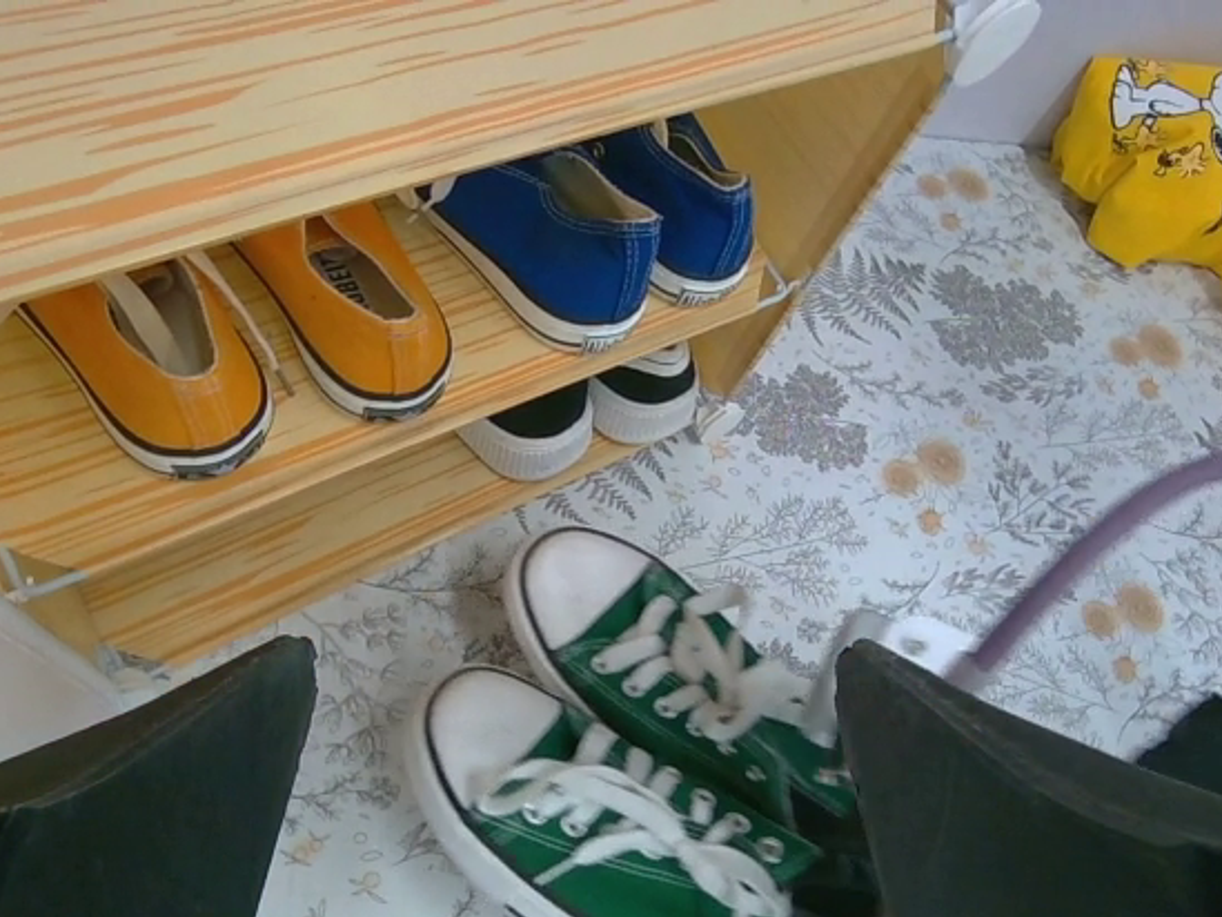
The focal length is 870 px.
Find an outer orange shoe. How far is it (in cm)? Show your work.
Position in the image: (361, 312)
Edges: (298, 344), (416, 276)
Apparent span = √((416 − 298)² + (344 − 276)²) = 136 px
True span ≈ 5.8 cm
Distance = focal length × true span ÷ apparent span = 870 × 5.8 ÷ 136 = 37.1 cm
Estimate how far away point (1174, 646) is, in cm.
63.4
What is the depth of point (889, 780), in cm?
12.1
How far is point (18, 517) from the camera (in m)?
0.342
